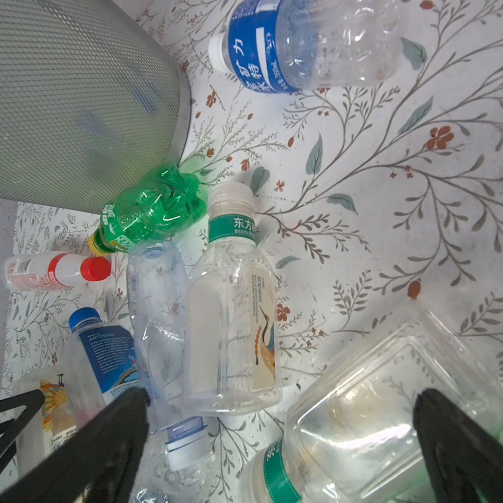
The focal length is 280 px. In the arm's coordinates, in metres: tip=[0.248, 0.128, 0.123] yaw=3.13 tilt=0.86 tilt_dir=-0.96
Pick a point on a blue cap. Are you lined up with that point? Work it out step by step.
Blue cap: pixel (86, 313)
Where the gripper would land if lowered straight down: (346, 376)
Offset right in the image ≈ -0.326 m
Offset up in the image ≈ 0.024 m
Image right, in the arm's axes = (cos(yaw), sin(yaw)) = (cos(3.13), sin(3.13)) = (-1.000, 0.012)
Image up, in the arm's axes = (-sin(yaw), cos(yaw)) = (-0.012, -1.000)
Move = offset right * image right + offset up * image up = -0.326 * (-1.000, 0.012) + 0.024 * (-0.012, -1.000) = (0.326, -0.028) m
Target = tip + move = (0.248, 0.128) + (0.326, -0.028) = (0.574, 0.100) m
Length of the move = sqrt(0.326^2 + (-0.028)^2) = 0.327 m
Lined up (within 0.02 m)? 0.327 >= 0.02, so no
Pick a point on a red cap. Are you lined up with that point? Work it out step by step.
Red cap: pixel (94, 269)
Where the gripper would land if lowered straight down: (346, 376)
Offset right in the image ≈ -0.357 m
Offset up in the image ≈ 0.076 m
Image right, in the arm's axes = (cos(yaw), sin(yaw)) = (cos(3.13), sin(3.13)) = (-1.000, 0.012)
Image up, in the arm's axes = (-sin(yaw), cos(yaw)) = (-0.012, -1.000)
Move = offset right * image right + offset up * image up = -0.357 * (-1.000, 0.012) + 0.076 * (-0.012, -1.000) = (0.356, -0.080) m
Target = tip + move = (0.248, 0.128) + (0.356, -0.080) = (0.604, 0.048) m
Length of the move = sqrt(0.356^2 + (-0.080)^2) = 0.365 m
Lined up (within 0.02 m)? 0.365 >= 0.02, so no
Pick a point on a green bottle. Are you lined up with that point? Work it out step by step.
Green bottle: pixel (159, 206)
Where the gripper would land if lowered straight down: (346, 376)
Offset right in the image ≈ -0.184 m
Offset up in the image ≈ 0.119 m
Image right, in the arm's axes = (cos(yaw), sin(yaw)) = (cos(3.13), sin(3.13)) = (-1.000, 0.012)
Image up, in the arm's axes = (-sin(yaw), cos(yaw)) = (-0.012, -1.000)
Move = offset right * image right + offset up * image up = -0.184 * (-1.000, 0.012) + 0.119 * (-0.012, -1.000) = (0.183, -0.121) m
Target = tip + move = (0.248, 0.128) + (0.183, -0.121) = (0.431, 0.007) m
Length of the move = sqrt(0.183^2 + (-0.121)^2) = 0.219 m
Lined up (within 0.02 m)? 0.219 >= 0.02, so no
